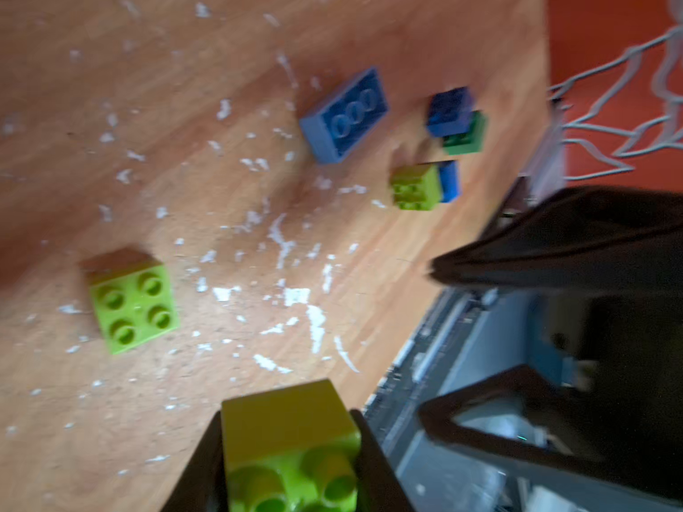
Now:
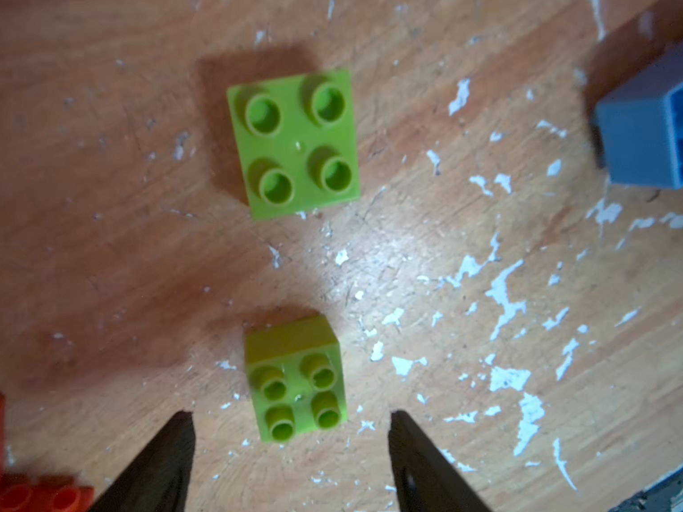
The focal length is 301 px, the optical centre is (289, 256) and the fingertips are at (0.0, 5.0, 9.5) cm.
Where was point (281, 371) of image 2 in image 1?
[120, 287]
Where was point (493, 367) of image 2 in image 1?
[284, 288]
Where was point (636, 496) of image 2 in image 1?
[394, 371]
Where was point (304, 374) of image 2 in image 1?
[139, 289]
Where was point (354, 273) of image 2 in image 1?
[173, 224]
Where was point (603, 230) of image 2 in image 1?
[325, 194]
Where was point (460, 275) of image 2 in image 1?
[249, 224]
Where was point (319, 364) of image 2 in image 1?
[150, 277]
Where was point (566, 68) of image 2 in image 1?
[281, 100]
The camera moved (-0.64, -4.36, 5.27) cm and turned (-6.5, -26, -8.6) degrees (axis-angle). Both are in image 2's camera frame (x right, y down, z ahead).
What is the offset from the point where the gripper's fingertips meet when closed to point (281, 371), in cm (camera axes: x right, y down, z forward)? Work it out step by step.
Same point in image 1: (120, 287)
Lens distortion: small
Without the rotation = (120, 287) rotated by (6.5, 26, 8.6) degrees = (271, 238)
Disparity in y = 238 - 371 = -133 px
Pixels from centre = 238 - 256 = -18 px
Depth = (focal length × move down - pixels from centre × move ahead) / disparity = (301 × (-4.36) - (-18) × 5.27) / (-133) = (-1312.36 - (-94.86)) / (-133) = -1217.5 / (-133) = 9.2 cm
Right of the camera ≈ -0.2 cm
Down from the camera ≈ 3.3 cm
From the fingertips = (right, down, depth) - fingertips = (-0.2, 3.3, 9.2) - (0.0, 5.0, 9.5) = (-0.2, -1.7, -0.3) cm
Between the fingers? maybe
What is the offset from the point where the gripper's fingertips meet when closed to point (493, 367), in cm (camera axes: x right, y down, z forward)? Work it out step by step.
Same point in image 1: (284, 288)
Lens distortion: small
Without the rotation = (284, 288) rotated by (6.5, 26, 8.6) degrees = (426, 265)
Disparity in y = 265 - 367 = -102 px
Pixels from centre = 265 - 256 = 9 px
Depth = (focal length × move down - pixels from centre × move ahead) / disparity = (301 × (-4.36) - 9 × 5.27) / (-102) = (-1312.36 - 47.43) / (-102) = -1359.79 / (-102) = 13.3 cm
Right of the camera ≈ 9.0 cm
Down from the camera ≈ 4.6 cm
From the fingertips = (right, down, depth) - fingertips = (9.0, 4.6, 13.3) - (0.0, 5.0, 9.5) = (9.0, -0.4, 3.8) cm
Between the fingers? no
